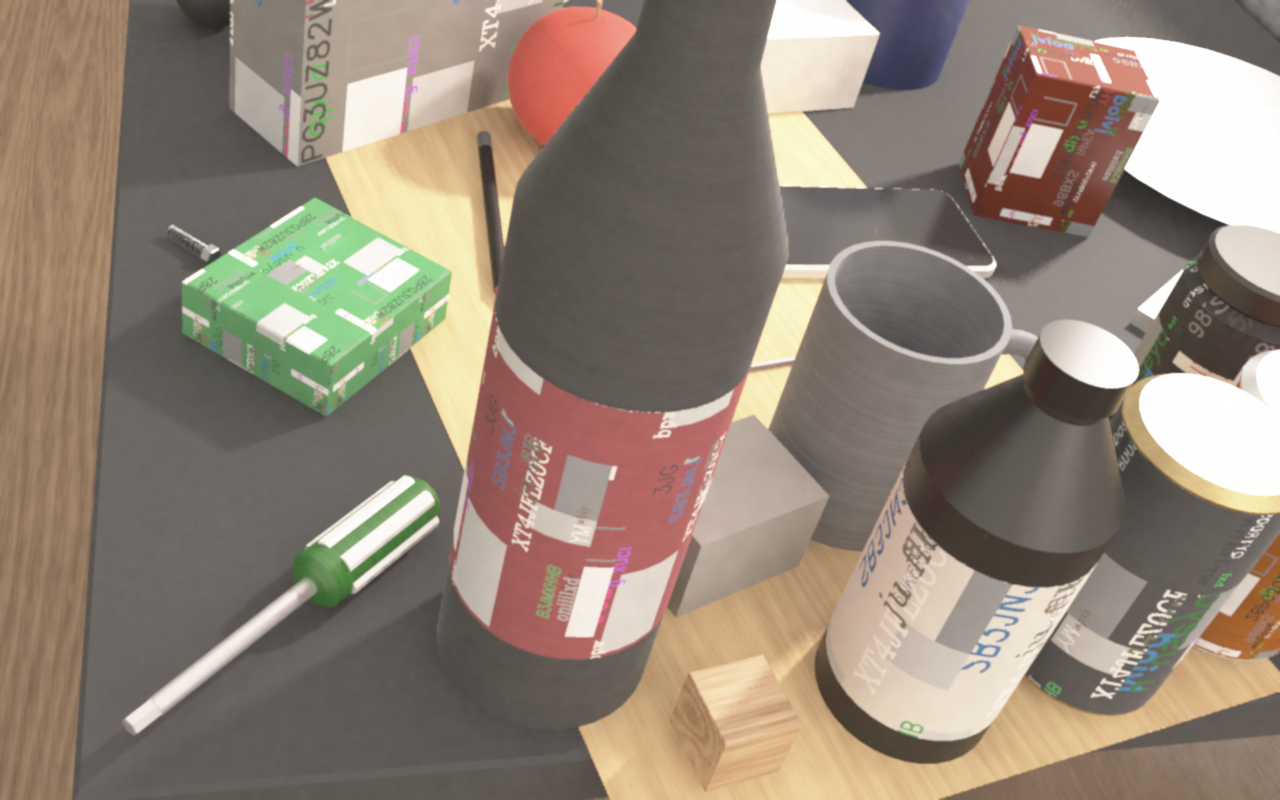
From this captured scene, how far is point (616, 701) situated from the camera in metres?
0.474

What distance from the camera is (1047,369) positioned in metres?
0.400

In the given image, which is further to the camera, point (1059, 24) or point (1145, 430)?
point (1059, 24)

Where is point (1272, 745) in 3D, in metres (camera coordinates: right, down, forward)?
(0.494, 0.270, 1.077)

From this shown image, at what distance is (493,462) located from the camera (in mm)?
404

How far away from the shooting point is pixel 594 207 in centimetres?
34.1

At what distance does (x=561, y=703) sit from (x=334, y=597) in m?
0.087

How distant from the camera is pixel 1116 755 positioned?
126.1 centimetres

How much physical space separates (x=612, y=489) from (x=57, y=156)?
6.269ft

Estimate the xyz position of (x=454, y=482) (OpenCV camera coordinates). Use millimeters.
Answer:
(-73, 32, 543)

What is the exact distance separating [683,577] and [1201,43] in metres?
0.733

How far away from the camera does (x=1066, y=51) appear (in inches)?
29.18

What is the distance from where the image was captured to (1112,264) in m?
0.766

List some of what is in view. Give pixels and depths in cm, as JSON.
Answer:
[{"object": "mug", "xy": [878, 384], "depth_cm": 50.4}]

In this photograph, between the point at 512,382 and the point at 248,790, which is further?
the point at 248,790

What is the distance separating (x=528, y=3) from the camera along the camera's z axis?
72.3cm

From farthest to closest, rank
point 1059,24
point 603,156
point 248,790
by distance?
point 1059,24
point 248,790
point 603,156

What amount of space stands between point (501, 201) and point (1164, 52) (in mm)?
521
